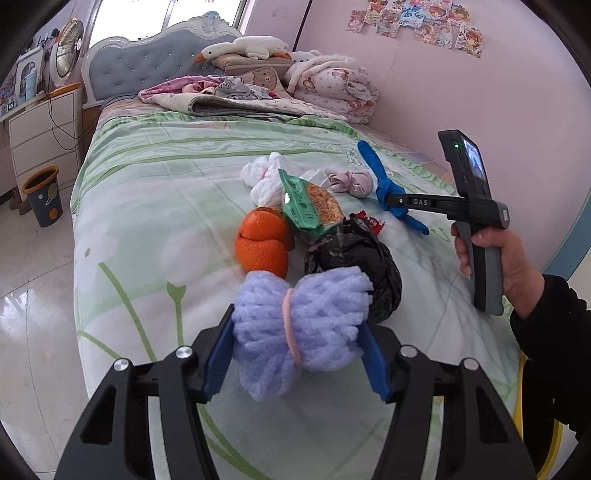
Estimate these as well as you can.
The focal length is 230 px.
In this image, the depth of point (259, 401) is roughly 9.9 centimeters.
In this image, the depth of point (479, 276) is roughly 20.3 centimeters.
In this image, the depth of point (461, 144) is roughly 18.2 centimeters.
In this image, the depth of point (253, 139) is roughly 45.2 centimeters.
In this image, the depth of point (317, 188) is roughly 20.3 centimeters.
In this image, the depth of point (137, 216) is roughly 17.0 centimeters.
